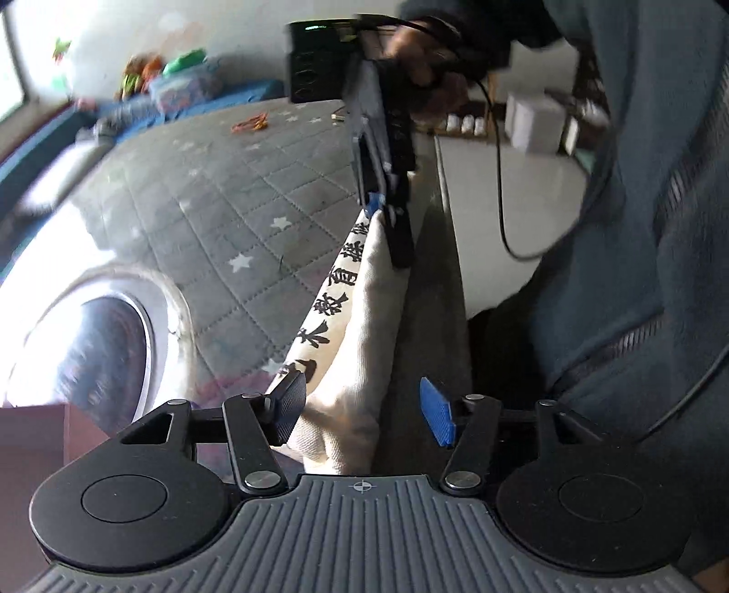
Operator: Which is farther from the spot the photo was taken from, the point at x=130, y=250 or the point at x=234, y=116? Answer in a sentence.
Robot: Of the two, the point at x=130, y=250 and the point at x=234, y=116, the farther is the point at x=234, y=116.
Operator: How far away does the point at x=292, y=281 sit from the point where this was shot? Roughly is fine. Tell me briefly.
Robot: The point at x=292, y=281 sits 12 inches from the camera.
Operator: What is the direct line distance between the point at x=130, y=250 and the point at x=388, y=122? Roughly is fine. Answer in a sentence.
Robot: The distance from the point at x=130, y=250 to the point at x=388, y=122 is 15 inches.
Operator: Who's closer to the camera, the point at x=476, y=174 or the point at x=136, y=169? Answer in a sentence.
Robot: Between the point at x=476, y=174 and the point at x=136, y=169, the one more in the foreground is the point at x=136, y=169.
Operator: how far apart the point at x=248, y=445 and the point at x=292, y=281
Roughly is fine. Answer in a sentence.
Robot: The distance of the point at x=248, y=445 from the point at x=292, y=281 is about 10 inches.
